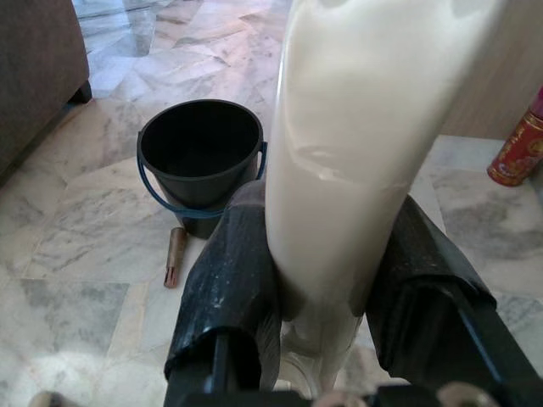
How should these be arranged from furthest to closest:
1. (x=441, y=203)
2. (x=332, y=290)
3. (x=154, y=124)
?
1. (x=441, y=203)
2. (x=154, y=124)
3. (x=332, y=290)

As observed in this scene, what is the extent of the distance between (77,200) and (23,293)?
29.2cm

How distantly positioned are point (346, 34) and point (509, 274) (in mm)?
1002

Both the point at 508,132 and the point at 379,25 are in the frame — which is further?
the point at 508,132

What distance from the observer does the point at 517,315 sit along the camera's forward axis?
79.9cm

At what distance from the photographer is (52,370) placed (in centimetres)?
71.8

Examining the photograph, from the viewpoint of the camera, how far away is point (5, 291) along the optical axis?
83.6 cm

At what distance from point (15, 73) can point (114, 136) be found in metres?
0.331

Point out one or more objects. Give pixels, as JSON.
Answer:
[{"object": "dustpan", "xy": [357, 144]}]

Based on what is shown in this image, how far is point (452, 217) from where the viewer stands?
38.04 inches

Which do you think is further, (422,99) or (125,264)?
(125,264)

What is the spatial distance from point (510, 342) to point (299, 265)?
60 millimetres

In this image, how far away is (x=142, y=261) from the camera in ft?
2.897

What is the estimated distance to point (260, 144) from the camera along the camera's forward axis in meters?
0.755

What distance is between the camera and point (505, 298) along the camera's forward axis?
824 mm

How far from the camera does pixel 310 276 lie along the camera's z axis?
0.201 feet

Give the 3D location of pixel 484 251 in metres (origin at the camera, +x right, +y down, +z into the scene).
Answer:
(0.556, 0.135, 0.899)

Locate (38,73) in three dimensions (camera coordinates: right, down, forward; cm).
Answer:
(-69.3, -37.5, 100.4)
